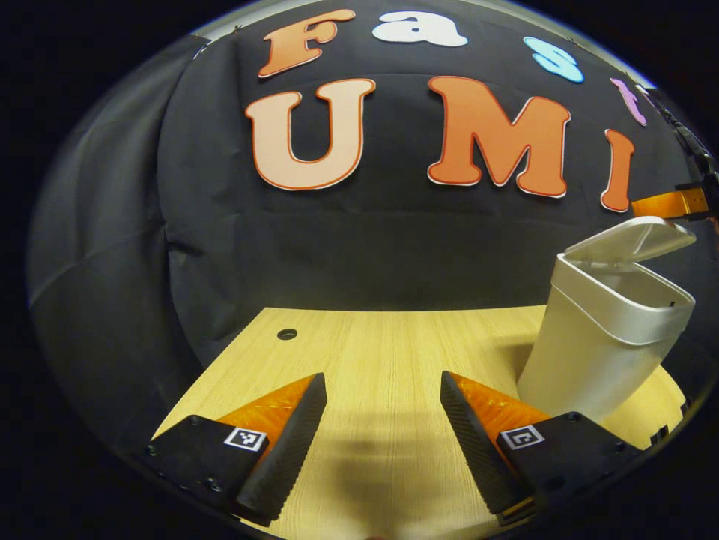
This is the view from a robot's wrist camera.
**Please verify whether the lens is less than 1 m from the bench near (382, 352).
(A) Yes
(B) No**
A

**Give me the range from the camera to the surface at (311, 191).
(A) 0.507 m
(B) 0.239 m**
A

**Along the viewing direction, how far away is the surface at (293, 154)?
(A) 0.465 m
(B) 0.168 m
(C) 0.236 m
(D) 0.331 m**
A

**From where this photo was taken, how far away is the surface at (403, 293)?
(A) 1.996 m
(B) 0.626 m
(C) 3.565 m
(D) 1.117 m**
B

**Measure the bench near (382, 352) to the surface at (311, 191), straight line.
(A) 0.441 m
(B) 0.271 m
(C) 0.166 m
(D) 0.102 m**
A

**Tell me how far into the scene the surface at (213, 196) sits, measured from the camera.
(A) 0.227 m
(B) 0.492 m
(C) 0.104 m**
B

